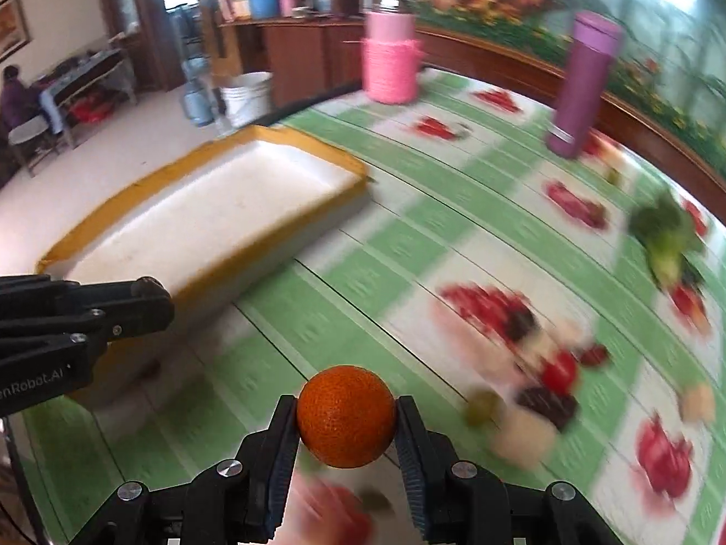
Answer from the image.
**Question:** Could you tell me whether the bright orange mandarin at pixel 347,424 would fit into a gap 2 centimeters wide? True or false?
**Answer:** False.

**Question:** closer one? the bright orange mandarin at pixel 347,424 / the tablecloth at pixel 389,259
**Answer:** bright orange mandarin

